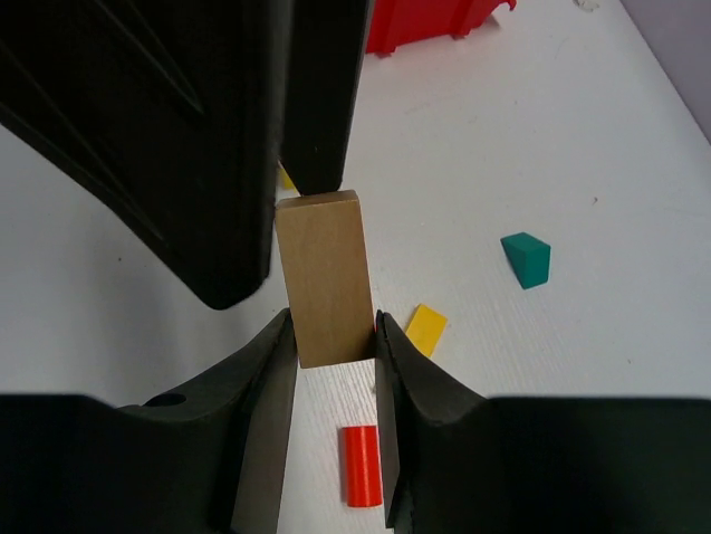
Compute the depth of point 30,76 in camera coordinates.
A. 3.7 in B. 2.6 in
B
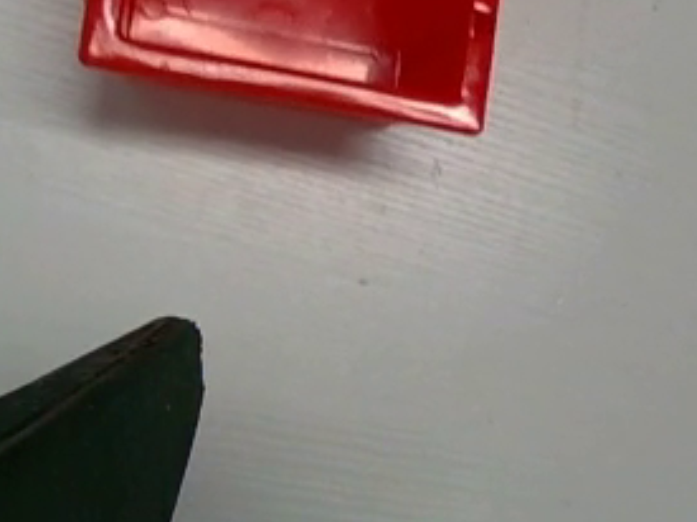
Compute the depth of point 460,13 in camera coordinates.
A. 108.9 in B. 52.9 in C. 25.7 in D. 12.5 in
D
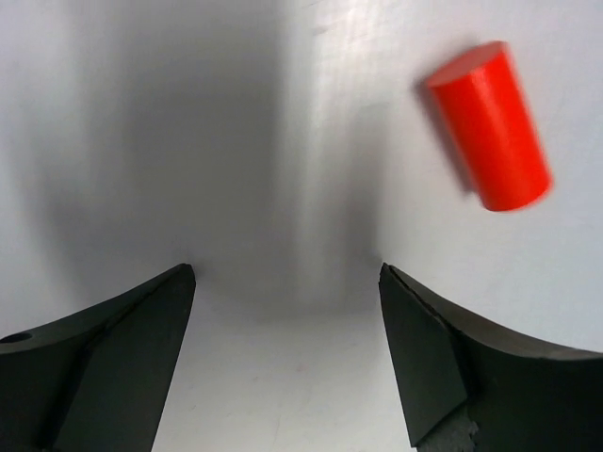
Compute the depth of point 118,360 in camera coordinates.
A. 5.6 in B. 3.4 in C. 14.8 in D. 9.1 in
B
